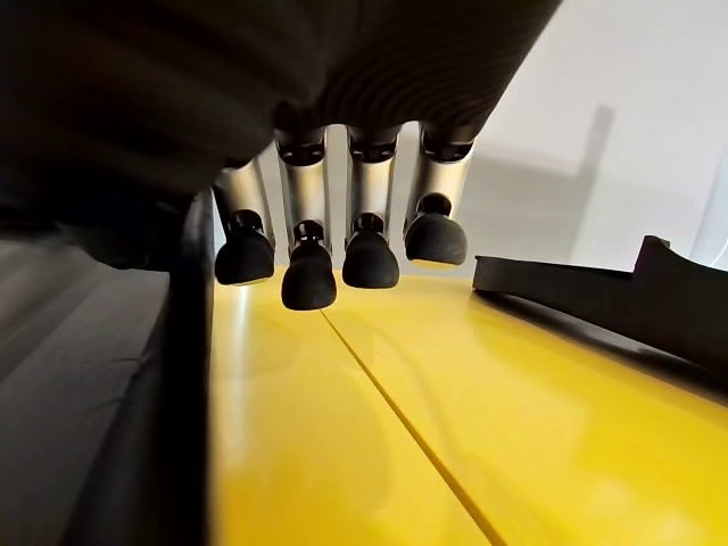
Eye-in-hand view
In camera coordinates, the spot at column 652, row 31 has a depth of 61.0 centimeters.
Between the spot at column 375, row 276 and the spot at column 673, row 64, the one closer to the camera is the spot at column 375, row 276.
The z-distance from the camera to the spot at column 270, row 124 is 6.8 centimeters.
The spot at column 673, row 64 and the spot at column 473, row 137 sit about 86.1 centimeters from each other.
